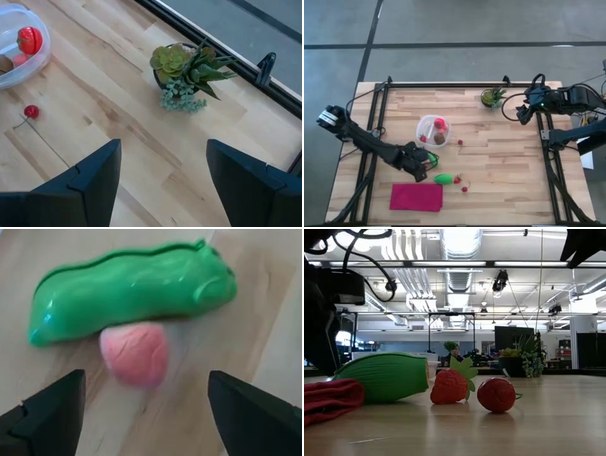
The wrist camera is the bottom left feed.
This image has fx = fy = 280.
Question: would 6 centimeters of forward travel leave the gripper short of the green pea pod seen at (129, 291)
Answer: Nope.

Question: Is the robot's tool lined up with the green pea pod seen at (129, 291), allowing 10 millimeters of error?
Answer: Nope.

